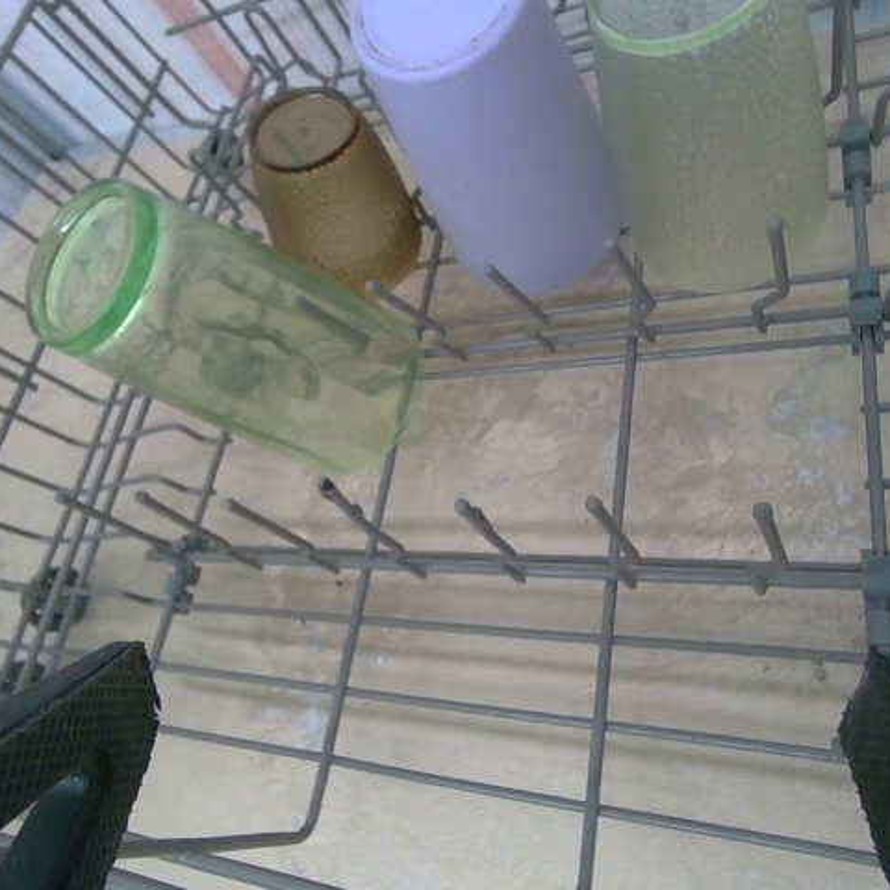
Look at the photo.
As the crow flies, the dish rack located at (x=872, y=310) to the amber cup located at (x=336, y=203) is 218mm.
The dish rack located at (x=872, y=310) sits 261mm from the camera.
Lengthwise, the amber cup located at (x=336, y=203) comes in at around 89mm.
In reality, the amber cup located at (x=336, y=203) is 62mm wide.
